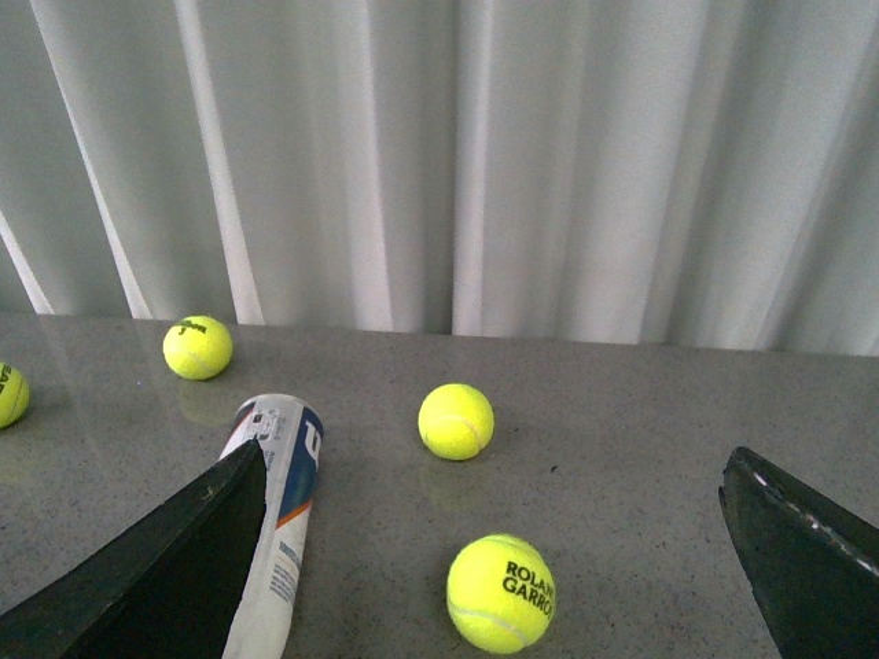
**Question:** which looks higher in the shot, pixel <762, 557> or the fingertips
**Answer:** the fingertips

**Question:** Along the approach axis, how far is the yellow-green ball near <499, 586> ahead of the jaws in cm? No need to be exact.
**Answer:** 13

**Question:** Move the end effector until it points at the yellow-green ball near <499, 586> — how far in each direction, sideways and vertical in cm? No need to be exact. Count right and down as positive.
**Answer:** 3, 22

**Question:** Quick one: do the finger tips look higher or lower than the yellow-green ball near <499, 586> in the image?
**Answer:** higher

